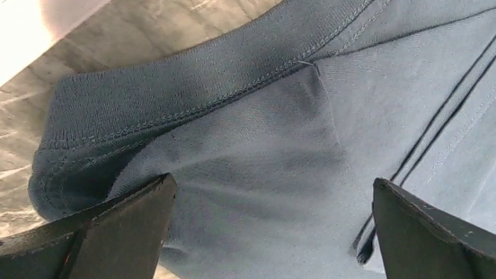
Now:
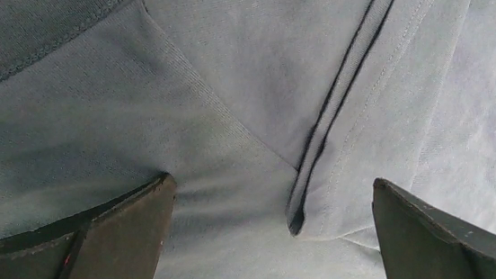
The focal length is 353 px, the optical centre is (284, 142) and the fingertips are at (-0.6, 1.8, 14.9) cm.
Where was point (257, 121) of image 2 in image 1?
[357, 163]
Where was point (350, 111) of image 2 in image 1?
[425, 165]
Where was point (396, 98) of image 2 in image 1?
[460, 160]
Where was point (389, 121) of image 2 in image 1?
[450, 179]
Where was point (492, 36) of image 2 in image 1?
out of view
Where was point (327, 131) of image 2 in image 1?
[404, 179]
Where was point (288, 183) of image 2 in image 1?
[364, 218]
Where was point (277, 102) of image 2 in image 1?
[375, 150]
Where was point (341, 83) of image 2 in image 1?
[424, 142]
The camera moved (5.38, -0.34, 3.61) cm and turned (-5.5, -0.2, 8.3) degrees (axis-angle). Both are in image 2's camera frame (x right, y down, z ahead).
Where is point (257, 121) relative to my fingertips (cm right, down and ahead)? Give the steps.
Same point in image 1: (357, 163)
Lens distortion: small
Without the rotation = (357, 163) rotated by (5.5, 0.2, -8.3) degrees = (358, 118)
Parallax in x = 358 − 257 = 101 px
Pixels from centre = 358 − 284 = 74 px
Depth = (focal length × move right − pixels from centre × move ahead) ÷ parallax = (353 × 5.38 − 74 × 3.61) ÷ 101 = (1899.14 − 267.14) ÷ 101 = 1632 ÷ 101 = 16.2 cm
Right of the camera = (x − centre x) × depth ÷ focal length = (257 − 284) × 16.2 ÷ 353 = -1.2 cm
Down from the camera = (y − centre y) × depth ÷ focal length = (121 − 142) × 16.2 ÷ 353 = -1.0 cm
Offset = (right, down, depth) − fingertips = (-1.2, -1.0, 16.2) − (-0.6, 1.8, 14.9) = (-0.6, -2.8, 1.3) cm
Between the fingers? no
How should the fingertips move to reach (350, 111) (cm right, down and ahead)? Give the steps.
Same point in image 1: (425, 165)
Lens distortion: small
Without the rotation = (425, 165) rotated by (5.5, 0.2, -8.3) degrees = (426, 110)
Parallax in x = 426 − 350 = 76 px
Pixels from centre = 426 − 284 = 142 px
Depth = (focal length × move right − pixels from centre × move ahead) ÷ parallax = (353 × 5.38 − 142 × 3.61) ÷ 76 = (1899.14 − 512.62) ÷ 76 = 1386.52 ÷ 76 = 18.2 cm
Right of the camera = (x − centre x) × depth ÷ focal length = (350 − 284) × 18.2 ÷ 353 = 3.4 cm
Down from the camera = (y − centre y) × depth ÷ focal length = (111 − 142) × 18.2 ÷ 353 = -1.6 cm
Offset = (right, down, depth) − fingertips = (3.4, -1.6, 18.2) − (-0.6, 1.8, 14.9) = (4.0, -3.4, 3.3) cm
Between the fingers? no
